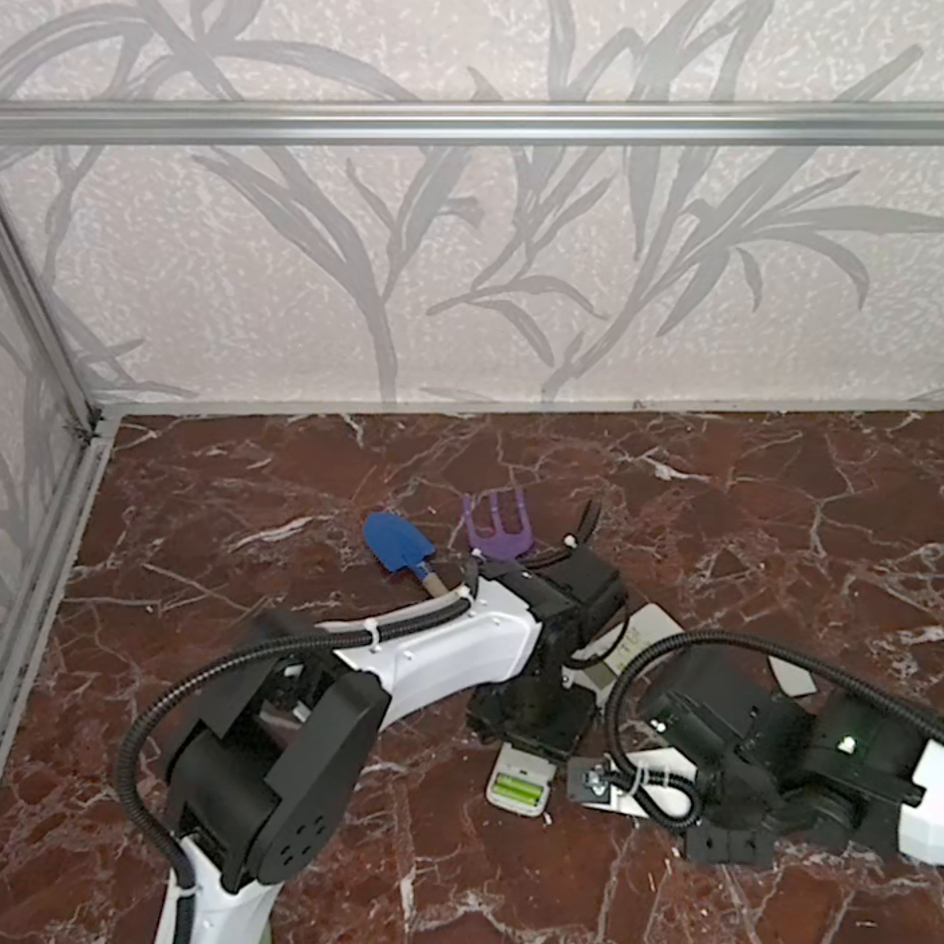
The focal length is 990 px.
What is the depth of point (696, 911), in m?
0.861
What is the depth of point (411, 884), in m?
0.876
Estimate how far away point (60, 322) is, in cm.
117.1
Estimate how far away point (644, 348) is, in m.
1.227
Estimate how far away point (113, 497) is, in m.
1.173
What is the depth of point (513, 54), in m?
0.946
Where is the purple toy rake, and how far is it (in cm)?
(498, 542), 111.8 cm
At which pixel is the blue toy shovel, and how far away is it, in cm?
(398, 545), 111.1 cm
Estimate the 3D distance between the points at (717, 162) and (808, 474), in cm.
39.0
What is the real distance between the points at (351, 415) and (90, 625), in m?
0.397
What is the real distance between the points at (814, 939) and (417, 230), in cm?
80.9
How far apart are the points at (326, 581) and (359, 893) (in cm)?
34.4
